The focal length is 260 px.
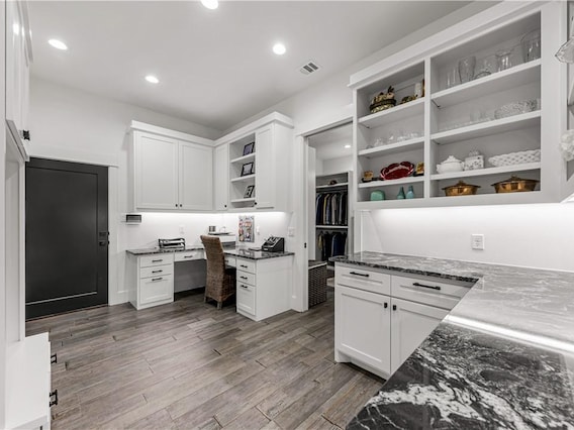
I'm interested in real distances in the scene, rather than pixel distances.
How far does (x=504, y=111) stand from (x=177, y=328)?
3.83m

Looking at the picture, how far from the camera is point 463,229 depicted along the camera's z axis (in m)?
2.08

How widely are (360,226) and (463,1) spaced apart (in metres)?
2.16

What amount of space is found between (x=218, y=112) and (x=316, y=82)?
1.89 metres

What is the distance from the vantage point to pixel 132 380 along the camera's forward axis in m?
2.18

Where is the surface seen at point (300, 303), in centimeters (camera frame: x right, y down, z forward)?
(20, 124, 360)

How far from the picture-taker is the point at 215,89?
145 inches

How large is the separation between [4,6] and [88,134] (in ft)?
12.3

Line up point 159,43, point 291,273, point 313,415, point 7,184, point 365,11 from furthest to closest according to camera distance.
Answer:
point 291,273, point 159,43, point 365,11, point 313,415, point 7,184

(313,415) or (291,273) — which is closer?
(313,415)

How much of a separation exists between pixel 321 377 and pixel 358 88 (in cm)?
268

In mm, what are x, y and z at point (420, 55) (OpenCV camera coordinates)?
(1110, -1321, 2060)

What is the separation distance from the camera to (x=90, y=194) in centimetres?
392

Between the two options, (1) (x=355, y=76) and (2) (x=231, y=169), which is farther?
(2) (x=231, y=169)

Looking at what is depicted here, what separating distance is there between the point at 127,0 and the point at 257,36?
110 centimetres

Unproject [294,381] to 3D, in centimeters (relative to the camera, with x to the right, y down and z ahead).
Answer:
(7, 135, 208)

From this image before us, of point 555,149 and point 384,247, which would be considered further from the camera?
point 384,247

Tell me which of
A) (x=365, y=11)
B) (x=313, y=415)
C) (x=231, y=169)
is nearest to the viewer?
(x=313, y=415)

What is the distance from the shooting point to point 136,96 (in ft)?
13.0

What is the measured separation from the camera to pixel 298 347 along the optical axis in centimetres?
261

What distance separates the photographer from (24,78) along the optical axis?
1.48m

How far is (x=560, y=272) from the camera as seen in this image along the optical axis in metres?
1.63

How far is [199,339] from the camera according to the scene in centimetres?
285
